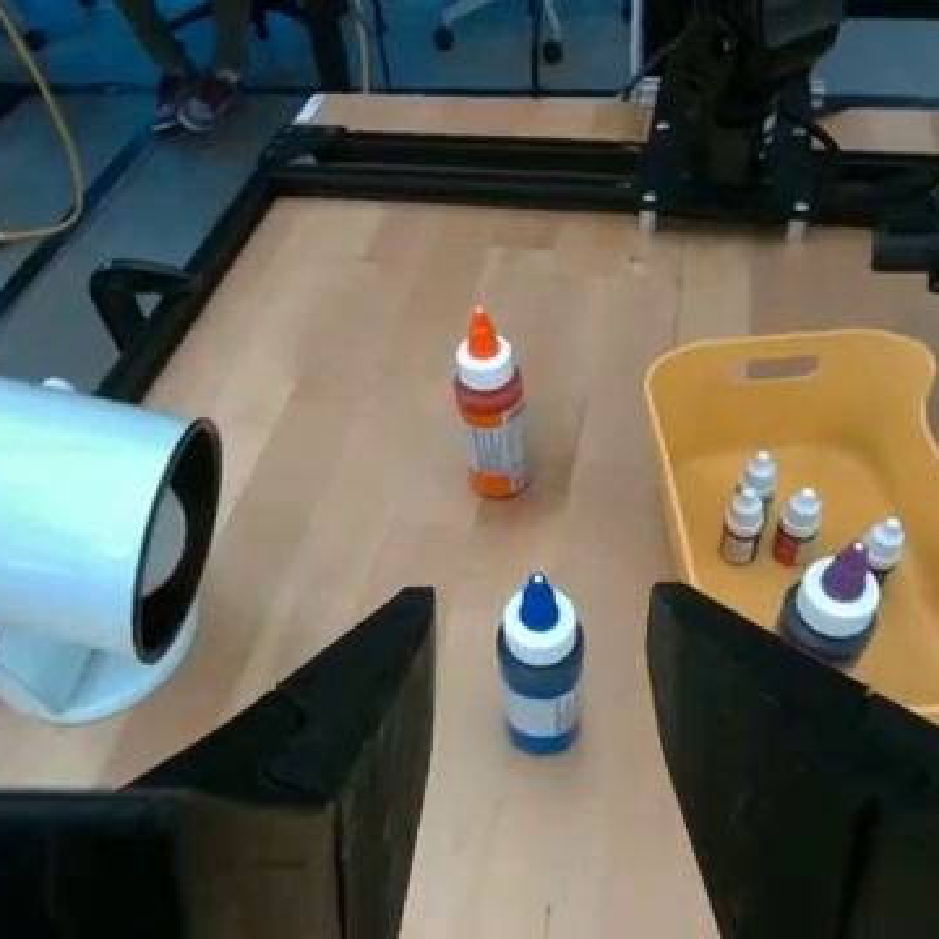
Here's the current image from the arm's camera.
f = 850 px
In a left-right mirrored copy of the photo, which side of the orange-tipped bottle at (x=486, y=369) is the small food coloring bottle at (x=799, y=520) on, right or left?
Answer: left
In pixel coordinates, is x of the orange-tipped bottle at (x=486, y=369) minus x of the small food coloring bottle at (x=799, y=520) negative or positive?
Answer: negative
